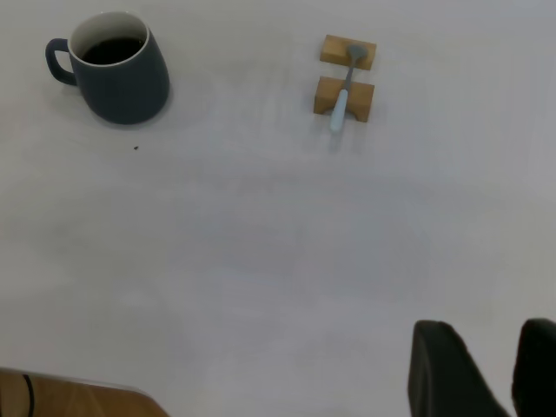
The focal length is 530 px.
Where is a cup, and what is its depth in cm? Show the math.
Pixel: (122, 78)
Edges: (79, 89), (159, 49)
Span in the image = sqrt((159 - 79)^2 + (89 - 49)^2) = 89 px
True span: about 9.1 cm
Depth = focal length * true span / span in the image = 530 * 9.1 / 89 = 54.2 cm
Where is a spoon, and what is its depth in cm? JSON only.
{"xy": [341, 101], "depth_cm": 54.9}
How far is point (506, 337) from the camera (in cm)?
46.4
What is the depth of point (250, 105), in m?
0.585
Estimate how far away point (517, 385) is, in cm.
12.8
